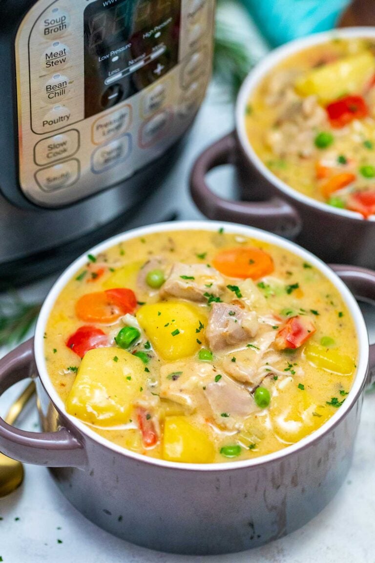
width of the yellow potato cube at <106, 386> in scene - 28 mm
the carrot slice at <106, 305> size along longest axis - 23 mm
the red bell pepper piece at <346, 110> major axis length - 18 mm
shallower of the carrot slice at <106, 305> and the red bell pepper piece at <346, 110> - the carrot slice
